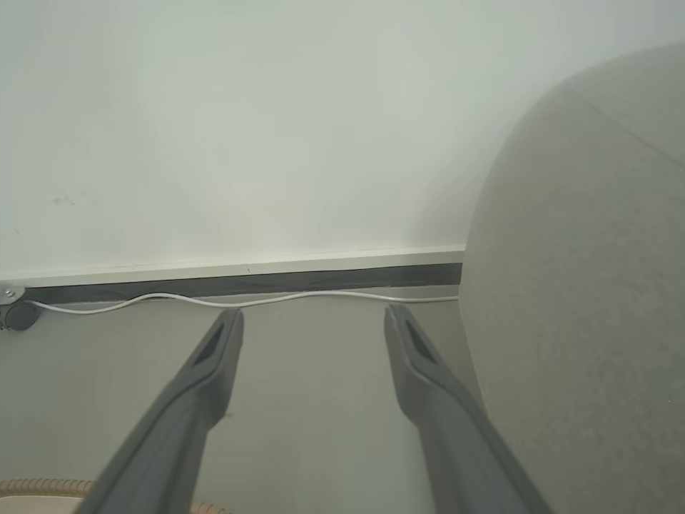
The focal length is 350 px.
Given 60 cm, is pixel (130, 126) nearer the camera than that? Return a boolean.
True
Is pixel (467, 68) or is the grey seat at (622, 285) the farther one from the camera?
Pixel (467, 68).
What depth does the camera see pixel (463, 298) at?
36.8 cm.
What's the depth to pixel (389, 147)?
44.7 cm.
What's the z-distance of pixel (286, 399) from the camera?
43.9 cm.
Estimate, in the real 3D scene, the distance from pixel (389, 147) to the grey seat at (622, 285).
33.4 cm.
